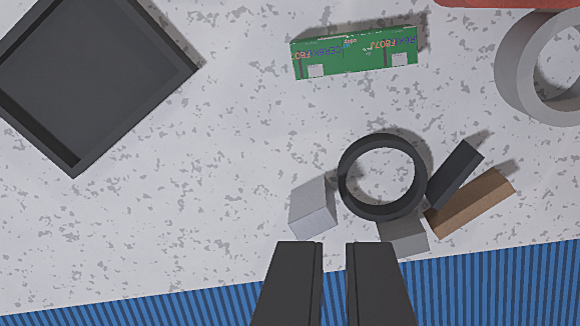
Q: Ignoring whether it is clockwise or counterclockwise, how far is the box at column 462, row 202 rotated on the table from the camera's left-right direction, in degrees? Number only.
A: 39
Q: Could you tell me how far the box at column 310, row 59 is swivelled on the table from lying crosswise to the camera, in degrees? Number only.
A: 9
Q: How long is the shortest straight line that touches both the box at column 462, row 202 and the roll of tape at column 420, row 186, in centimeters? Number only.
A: 2.4
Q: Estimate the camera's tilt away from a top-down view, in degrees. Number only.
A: 22
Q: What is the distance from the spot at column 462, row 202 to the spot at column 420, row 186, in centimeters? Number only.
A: 4.9
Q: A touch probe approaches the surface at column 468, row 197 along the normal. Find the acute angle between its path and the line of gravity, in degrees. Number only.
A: 90
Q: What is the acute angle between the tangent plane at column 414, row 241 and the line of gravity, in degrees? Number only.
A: 89
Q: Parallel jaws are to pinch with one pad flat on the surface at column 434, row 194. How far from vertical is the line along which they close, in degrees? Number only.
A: 90
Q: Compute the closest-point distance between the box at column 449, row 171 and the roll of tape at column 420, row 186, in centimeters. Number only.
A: 0.5
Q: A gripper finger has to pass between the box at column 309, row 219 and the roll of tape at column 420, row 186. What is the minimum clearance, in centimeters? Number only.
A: 0.7
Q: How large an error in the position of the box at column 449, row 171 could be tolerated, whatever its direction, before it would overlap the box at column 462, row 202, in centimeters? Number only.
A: 1.7
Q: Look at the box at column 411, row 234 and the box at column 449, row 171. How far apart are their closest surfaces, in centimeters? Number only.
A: 2.0
